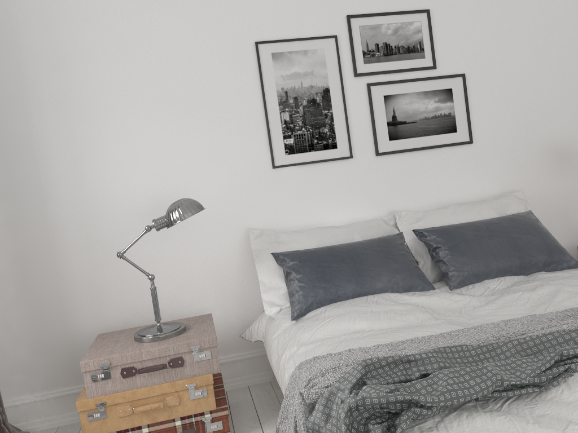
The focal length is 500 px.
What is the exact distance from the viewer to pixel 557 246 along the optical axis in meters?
2.90

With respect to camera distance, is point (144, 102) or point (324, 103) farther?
point (324, 103)

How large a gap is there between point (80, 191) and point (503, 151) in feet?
9.35

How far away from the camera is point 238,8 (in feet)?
10.4

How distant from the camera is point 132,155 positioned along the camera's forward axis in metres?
3.06

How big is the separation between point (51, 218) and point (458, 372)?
8.10 feet

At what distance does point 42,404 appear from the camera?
9.83 feet

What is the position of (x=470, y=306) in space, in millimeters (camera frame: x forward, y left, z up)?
(2492, -903, -448)

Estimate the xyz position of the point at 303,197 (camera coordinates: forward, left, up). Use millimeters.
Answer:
(3283, -98, 128)

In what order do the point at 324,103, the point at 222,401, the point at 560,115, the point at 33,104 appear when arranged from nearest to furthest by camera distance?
the point at 222,401
the point at 33,104
the point at 324,103
the point at 560,115

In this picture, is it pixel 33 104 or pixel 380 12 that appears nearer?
pixel 33 104

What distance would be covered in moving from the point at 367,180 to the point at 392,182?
178 millimetres

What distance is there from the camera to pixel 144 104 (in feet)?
10.1

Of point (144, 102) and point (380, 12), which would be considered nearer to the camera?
point (144, 102)

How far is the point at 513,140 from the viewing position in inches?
141

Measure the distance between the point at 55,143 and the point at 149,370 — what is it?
1.49m

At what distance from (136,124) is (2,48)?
85 cm

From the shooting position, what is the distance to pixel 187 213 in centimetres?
255

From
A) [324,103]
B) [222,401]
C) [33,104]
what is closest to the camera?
[222,401]

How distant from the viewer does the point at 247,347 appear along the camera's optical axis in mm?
3243

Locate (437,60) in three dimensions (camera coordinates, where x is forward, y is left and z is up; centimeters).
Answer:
(344, -102, 107)

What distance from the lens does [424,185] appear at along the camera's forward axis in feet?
11.3

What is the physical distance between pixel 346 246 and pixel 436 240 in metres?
0.55
